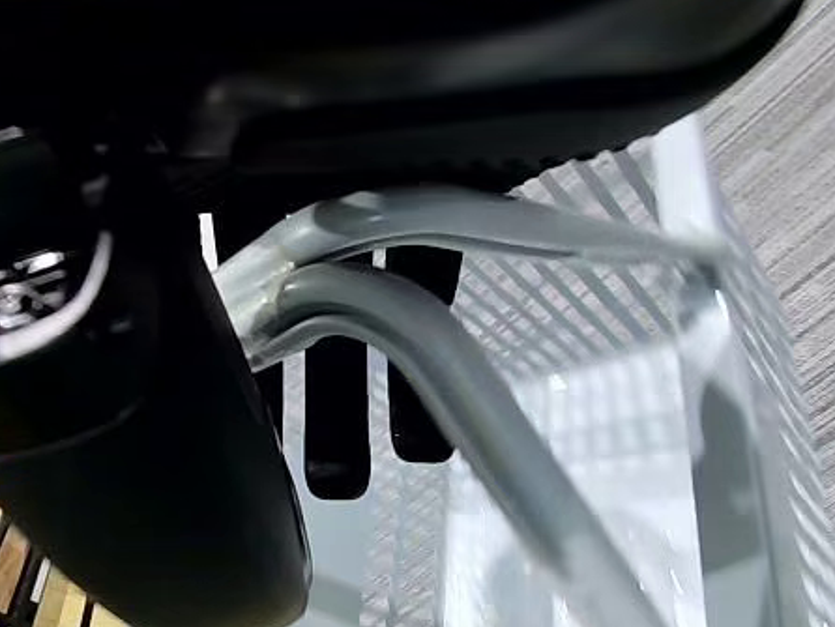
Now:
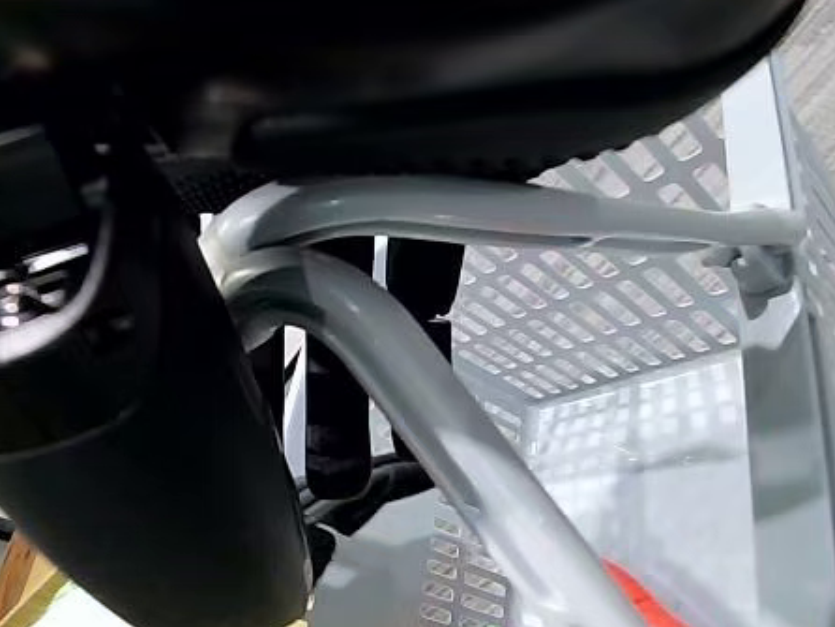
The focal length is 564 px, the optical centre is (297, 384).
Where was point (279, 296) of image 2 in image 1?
moved
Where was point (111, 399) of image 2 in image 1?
on the gripper
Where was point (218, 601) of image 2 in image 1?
on the gripper
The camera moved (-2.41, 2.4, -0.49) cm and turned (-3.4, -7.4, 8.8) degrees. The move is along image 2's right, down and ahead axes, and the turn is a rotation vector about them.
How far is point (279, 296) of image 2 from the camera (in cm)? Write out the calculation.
In image 1: it moved, so can't triangulate
Estimated depth ≈ 8.2 cm
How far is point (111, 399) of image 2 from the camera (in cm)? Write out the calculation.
In image 1: it moves with the camera, so can't triangulate
Estimated depth ≈ 5.6 cm
